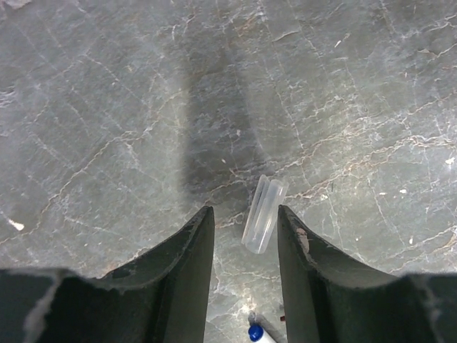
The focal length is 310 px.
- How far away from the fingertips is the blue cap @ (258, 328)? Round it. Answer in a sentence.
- The Euclidean distance from the gripper fingertips to the blue cap @ (258, 328) is 9 cm.
